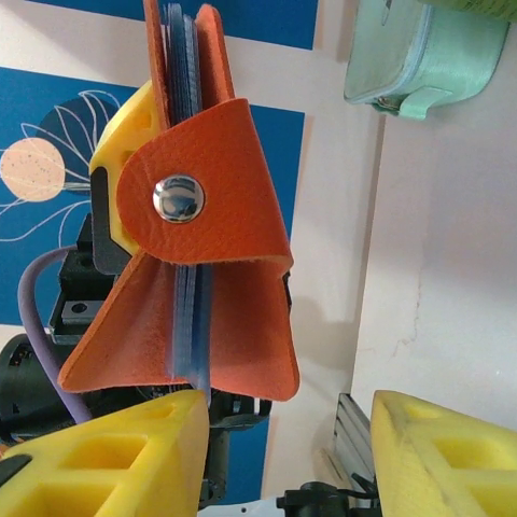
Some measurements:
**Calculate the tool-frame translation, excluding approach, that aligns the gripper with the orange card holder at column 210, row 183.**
The offset is 2 cm left and 5 cm up.

